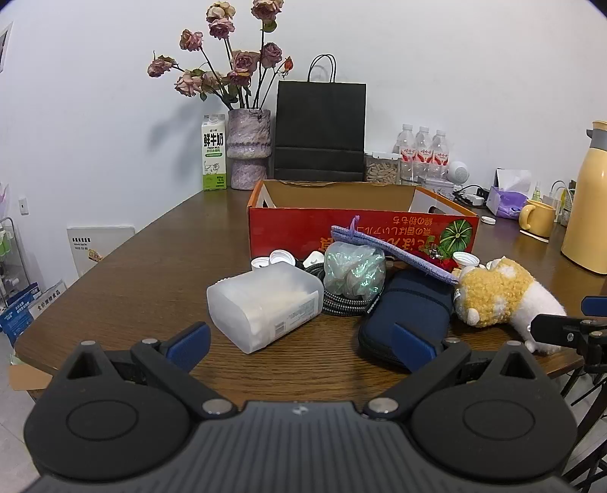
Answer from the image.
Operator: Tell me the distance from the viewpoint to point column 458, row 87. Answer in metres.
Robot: I'd estimate 0.755 m.
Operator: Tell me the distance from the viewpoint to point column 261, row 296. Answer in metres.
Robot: I'd estimate 0.227 m.
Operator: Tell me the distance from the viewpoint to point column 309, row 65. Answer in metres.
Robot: I'd estimate 0.758 m.
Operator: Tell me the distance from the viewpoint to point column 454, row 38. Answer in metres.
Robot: I'd estimate 0.675 m.
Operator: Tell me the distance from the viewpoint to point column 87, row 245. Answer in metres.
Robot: I'd estimate 1.004 m.
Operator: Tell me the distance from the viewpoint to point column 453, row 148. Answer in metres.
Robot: I'd estimate 0.846 m.
